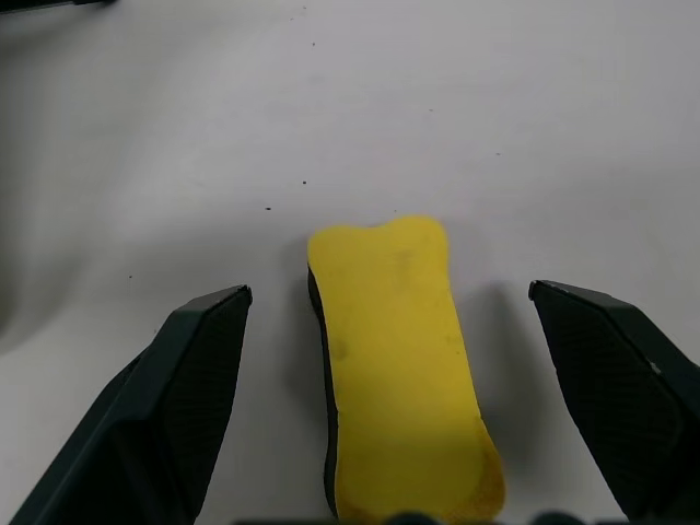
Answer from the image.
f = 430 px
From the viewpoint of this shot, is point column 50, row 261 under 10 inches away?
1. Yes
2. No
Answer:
1
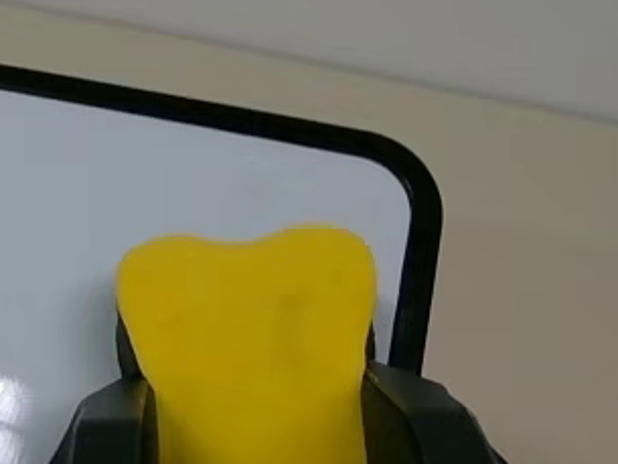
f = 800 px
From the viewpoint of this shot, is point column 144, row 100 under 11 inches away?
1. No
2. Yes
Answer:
2
